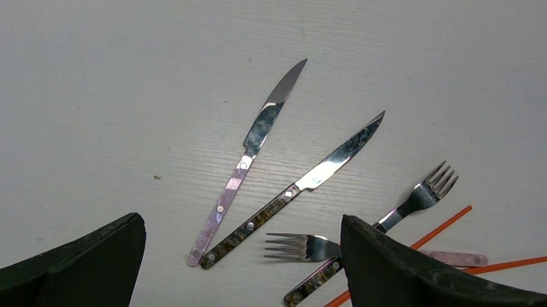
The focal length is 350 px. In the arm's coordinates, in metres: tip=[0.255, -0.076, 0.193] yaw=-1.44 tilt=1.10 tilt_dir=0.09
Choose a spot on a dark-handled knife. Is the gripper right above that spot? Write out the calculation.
Dark-handled knife: at (341, 156)
Going straight down, the gripper lands at: (234, 243)
Offset right in the picture ~ 0.103 m
Offset up in the picture ~ 0.085 m
Picture right, in the arm's axes = (cos(yaw), sin(yaw)) = (cos(-1.44), sin(-1.44)) = (0.130, -0.991)
Picture up, in the arm's axes = (-sin(yaw), cos(yaw)) = (0.991, 0.130)
Move = offset right * picture right + offset up * picture up = 0.103 * (0.130, -0.991) + 0.085 * (0.991, 0.130) = (0.098, -0.091) m
Target = tip + move = (0.255, -0.076) + (0.098, -0.091) = (0.353, -0.167) m
Distance to move = sqrt(0.098**2 + (-0.091)**2) = 0.134 m
Lined up (within 0.02 m)? 0.134 >= 0.02, so no
